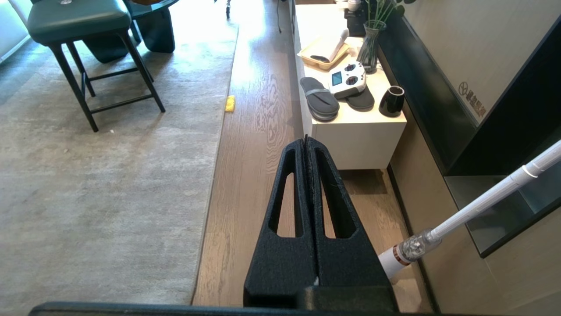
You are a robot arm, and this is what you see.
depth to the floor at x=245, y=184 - 1.43 metres
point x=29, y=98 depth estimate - 1.87 metres
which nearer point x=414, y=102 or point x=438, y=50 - point x=438, y=50
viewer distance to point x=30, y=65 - 2.15 metres
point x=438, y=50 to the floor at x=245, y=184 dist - 1.01 metres
